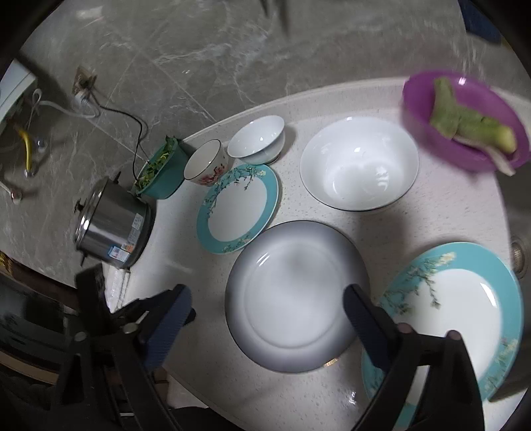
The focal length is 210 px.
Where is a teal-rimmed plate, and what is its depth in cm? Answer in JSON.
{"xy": [238, 205], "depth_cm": 35.7}
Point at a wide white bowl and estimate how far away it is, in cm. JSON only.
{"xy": [360, 163], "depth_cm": 25.7}
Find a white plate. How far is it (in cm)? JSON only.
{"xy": [286, 318], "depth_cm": 23.2}
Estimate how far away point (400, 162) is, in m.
0.22
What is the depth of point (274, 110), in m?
0.35
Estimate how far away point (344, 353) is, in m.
0.18
